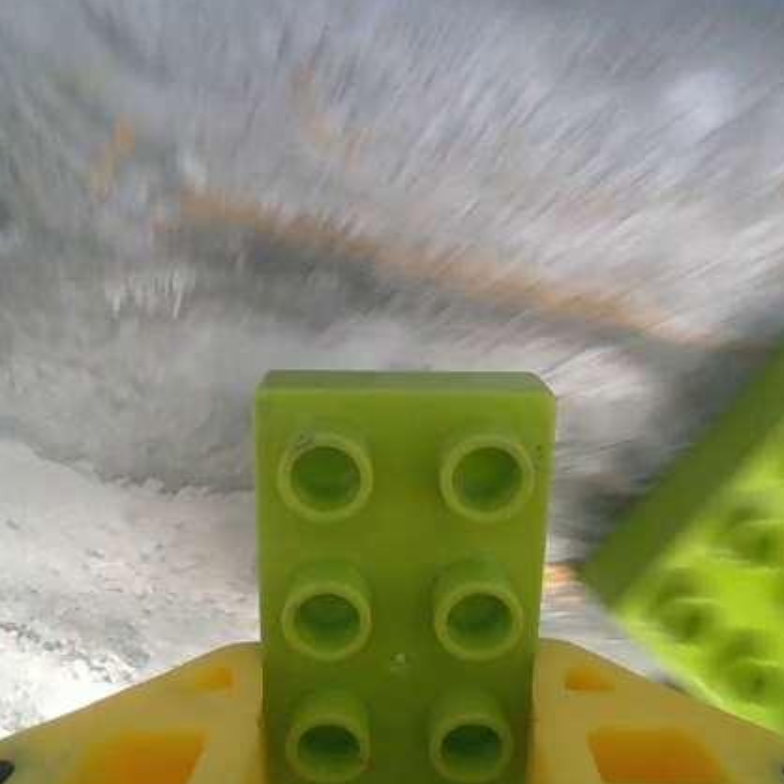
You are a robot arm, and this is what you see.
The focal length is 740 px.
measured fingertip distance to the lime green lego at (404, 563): 24 mm
